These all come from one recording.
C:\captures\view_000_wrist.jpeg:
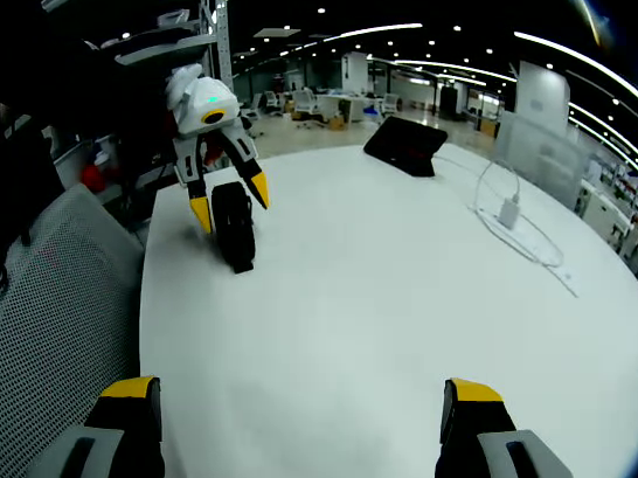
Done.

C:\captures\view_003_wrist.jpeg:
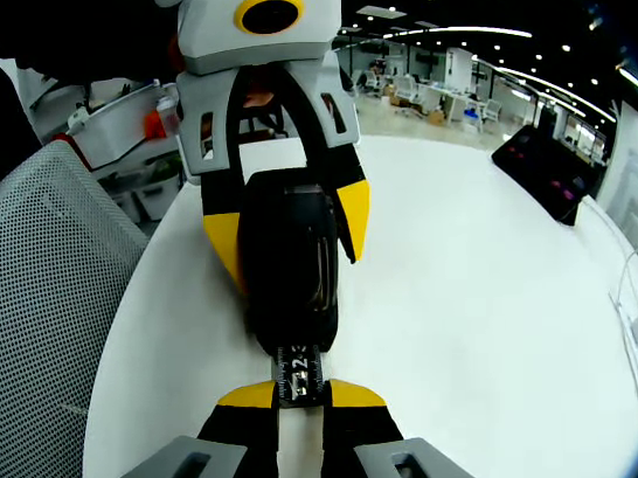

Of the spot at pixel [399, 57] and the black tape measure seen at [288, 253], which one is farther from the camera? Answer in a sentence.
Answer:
The spot at pixel [399, 57], it's more distant.
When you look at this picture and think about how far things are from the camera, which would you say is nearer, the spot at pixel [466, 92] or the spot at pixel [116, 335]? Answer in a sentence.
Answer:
The nearer one is the spot at pixel [116, 335].
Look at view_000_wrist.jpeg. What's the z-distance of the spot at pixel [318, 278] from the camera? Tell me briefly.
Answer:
About 0.272 m from the camera.
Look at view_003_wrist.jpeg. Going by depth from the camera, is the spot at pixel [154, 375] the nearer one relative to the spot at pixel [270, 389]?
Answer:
No.
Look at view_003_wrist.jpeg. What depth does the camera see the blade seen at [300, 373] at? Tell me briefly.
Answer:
About 0.113 m from the camera.
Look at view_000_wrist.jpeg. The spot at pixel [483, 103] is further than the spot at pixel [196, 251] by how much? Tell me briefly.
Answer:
About 3.767 m further away.
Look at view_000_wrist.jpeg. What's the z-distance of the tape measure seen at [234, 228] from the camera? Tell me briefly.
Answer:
0.281 m from the camera.
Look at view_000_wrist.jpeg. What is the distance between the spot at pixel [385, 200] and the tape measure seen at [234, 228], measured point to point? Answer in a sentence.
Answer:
They're about 0.263 m apart.
